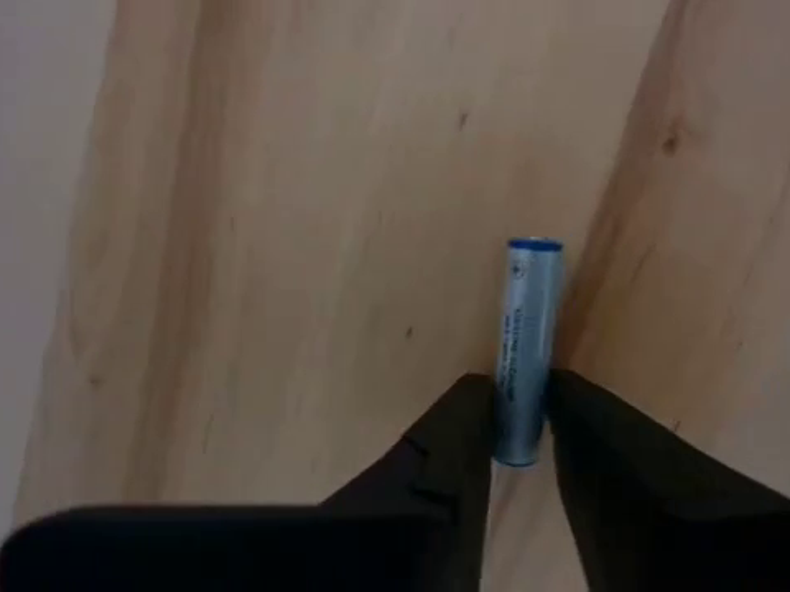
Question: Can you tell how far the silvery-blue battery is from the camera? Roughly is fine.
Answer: roughly 4in

